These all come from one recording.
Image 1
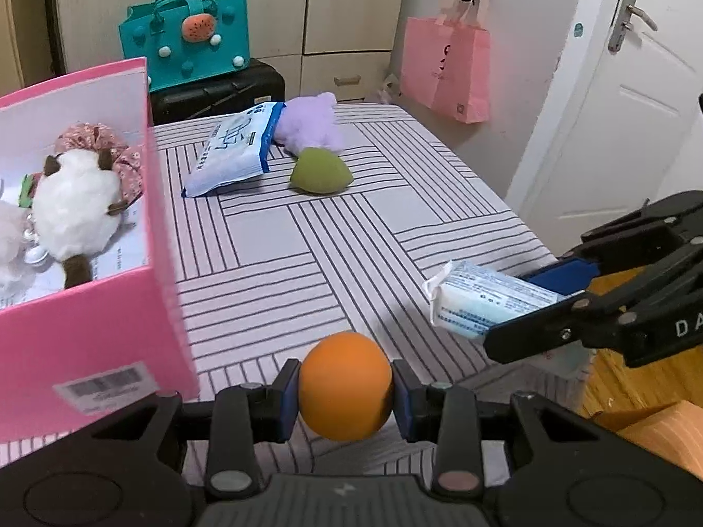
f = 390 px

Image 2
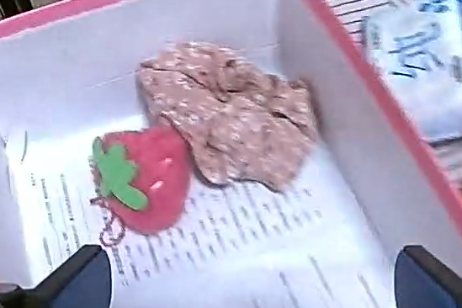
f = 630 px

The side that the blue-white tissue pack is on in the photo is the right.
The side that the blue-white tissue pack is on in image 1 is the left.
